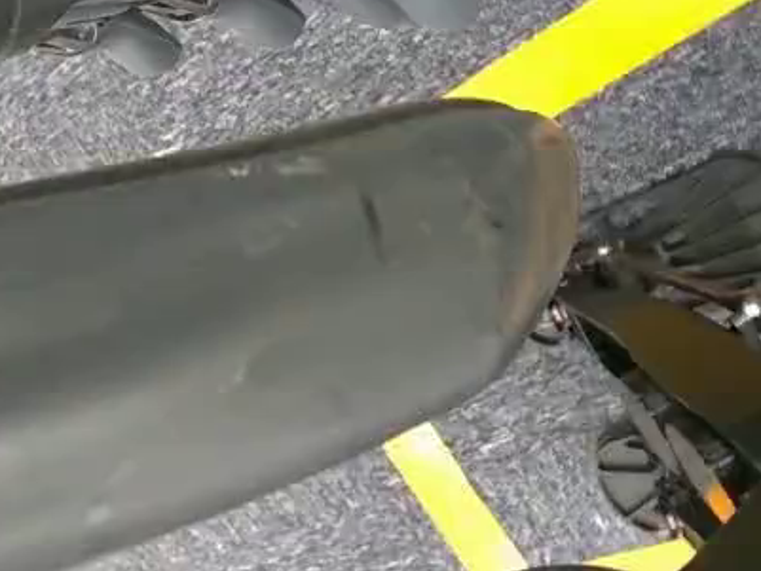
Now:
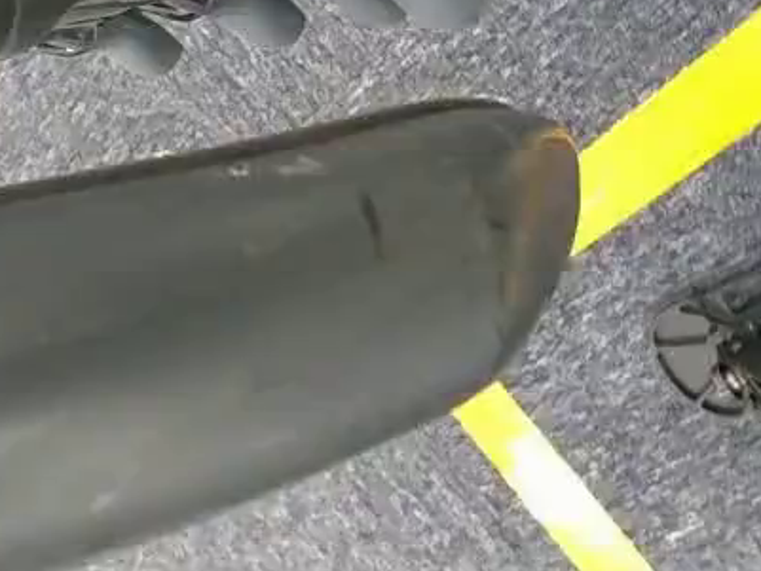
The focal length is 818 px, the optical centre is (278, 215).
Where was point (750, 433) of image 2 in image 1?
[564, 361]
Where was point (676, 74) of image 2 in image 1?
[544, 28]
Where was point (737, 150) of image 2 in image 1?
[587, 106]
